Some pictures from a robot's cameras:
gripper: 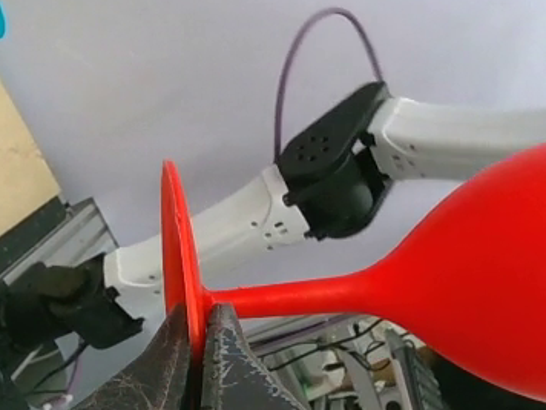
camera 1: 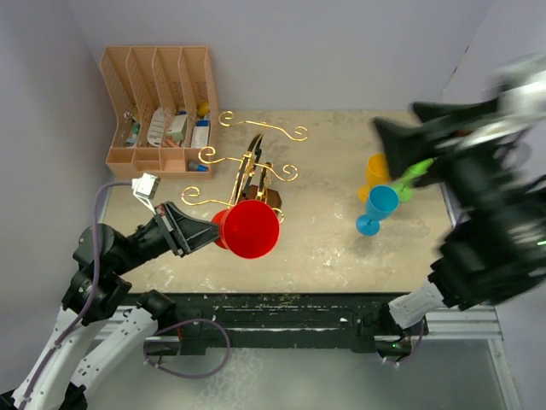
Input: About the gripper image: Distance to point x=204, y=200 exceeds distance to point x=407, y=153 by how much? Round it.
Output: I'd say 38 centimetres.
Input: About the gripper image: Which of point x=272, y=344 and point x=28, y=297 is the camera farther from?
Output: It's point x=272, y=344.
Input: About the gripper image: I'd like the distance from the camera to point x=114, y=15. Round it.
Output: 80 centimetres.
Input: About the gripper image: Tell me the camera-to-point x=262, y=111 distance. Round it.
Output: It's roughly 83 centimetres from the lens.
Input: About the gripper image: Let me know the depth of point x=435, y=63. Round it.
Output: The camera is 79 centimetres from point x=435, y=63.
